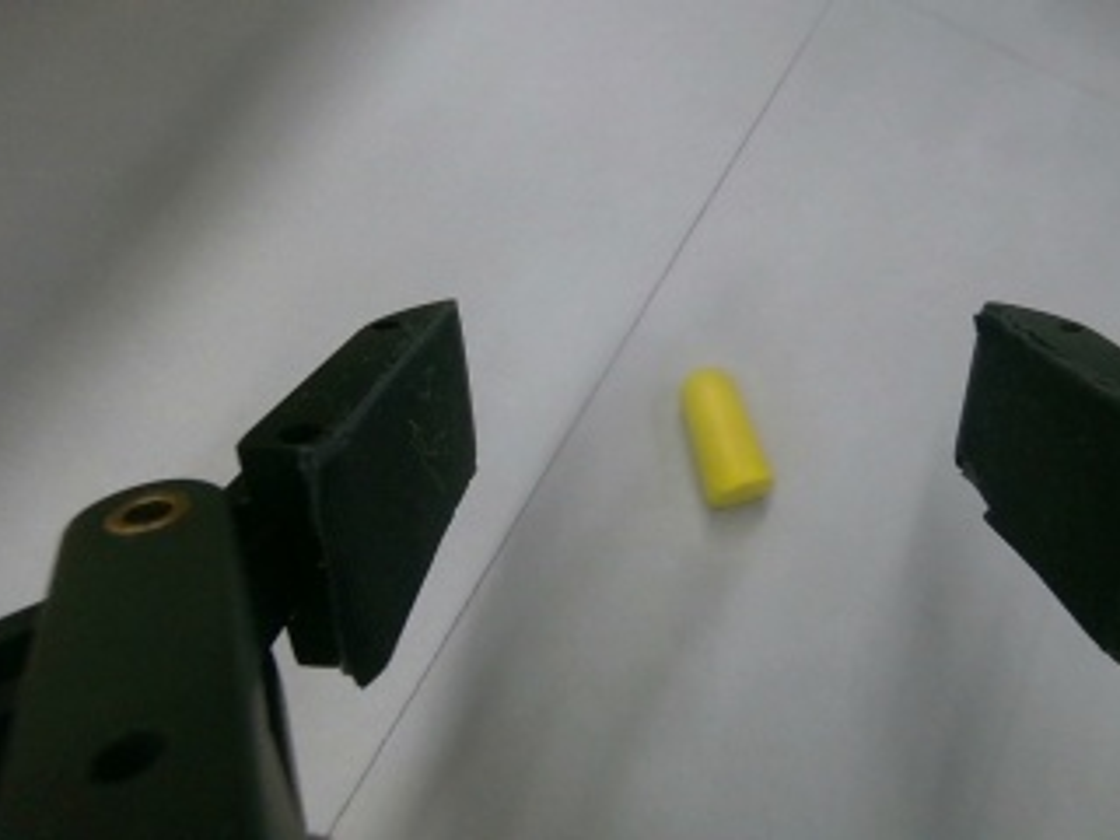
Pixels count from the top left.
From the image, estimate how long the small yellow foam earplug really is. Around 2.5 centimetres long.
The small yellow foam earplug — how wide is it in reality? Roughly 1.0 centimetres.
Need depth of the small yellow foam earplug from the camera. It's roughly 13.0 centimetres from the lens.
